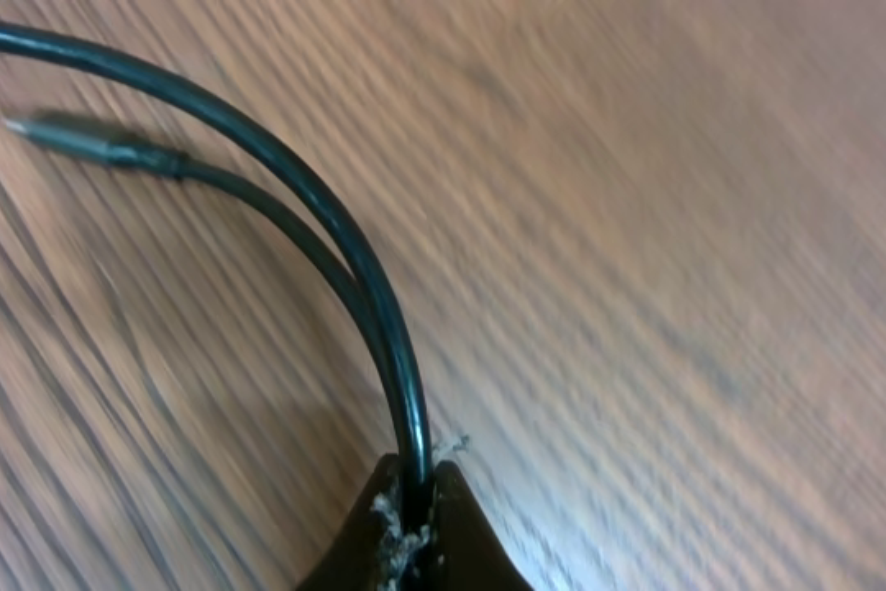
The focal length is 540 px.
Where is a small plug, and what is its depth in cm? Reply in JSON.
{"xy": [77, 137], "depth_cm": 12.8}
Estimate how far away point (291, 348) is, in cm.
13.1
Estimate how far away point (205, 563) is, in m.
0.115
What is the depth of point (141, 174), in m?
0.135
